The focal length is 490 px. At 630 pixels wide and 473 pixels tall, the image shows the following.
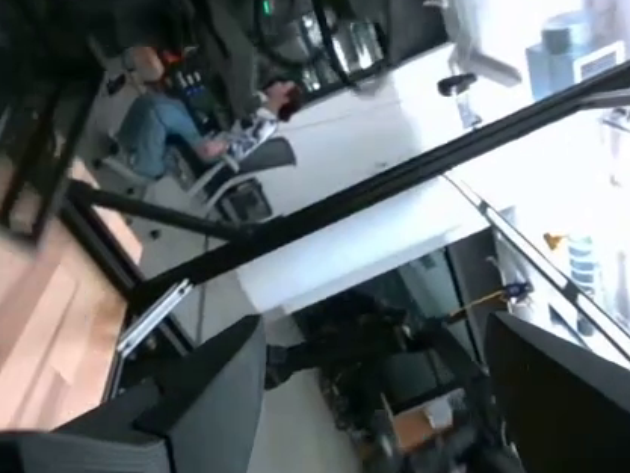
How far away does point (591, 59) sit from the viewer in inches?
116.61

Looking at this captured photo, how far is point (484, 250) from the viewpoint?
5.362 meters

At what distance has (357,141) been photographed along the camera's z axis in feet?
16.702

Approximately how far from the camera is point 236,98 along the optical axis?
32.2 cm

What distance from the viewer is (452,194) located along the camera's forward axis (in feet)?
17.034

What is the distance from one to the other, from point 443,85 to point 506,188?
1.380 m

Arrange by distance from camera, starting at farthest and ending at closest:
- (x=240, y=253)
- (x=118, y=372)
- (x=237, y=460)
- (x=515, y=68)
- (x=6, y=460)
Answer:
(x=515, y=68), (x=240, y=253), (x=118, y=372), (x=237, y=460), (x=6, y=460)

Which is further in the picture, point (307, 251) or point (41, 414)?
point (307, 251)

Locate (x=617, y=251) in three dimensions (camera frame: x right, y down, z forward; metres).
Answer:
(2.305, 0.115, 3.633)

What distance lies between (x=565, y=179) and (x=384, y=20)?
4.012 meters

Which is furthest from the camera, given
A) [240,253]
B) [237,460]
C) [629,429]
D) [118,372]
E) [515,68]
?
[515,68]

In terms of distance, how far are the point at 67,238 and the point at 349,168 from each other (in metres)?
4.518

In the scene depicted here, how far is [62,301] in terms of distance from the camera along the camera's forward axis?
2.176 feet

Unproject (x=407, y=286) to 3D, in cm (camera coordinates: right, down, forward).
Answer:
(104.8, 56.7, 551.2)

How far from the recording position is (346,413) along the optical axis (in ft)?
18.806

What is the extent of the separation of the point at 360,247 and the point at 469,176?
1.332 metres

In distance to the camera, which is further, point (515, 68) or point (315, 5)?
point (515, 68)

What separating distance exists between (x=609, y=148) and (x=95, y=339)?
3.786 m

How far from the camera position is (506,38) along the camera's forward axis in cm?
414.3

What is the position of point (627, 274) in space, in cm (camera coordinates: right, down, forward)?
(229.6, 27.7, 348.7)

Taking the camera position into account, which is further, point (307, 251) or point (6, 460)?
point (307, 251)

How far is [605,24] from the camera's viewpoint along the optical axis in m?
2.946

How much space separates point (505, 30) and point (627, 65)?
3816 millimetres
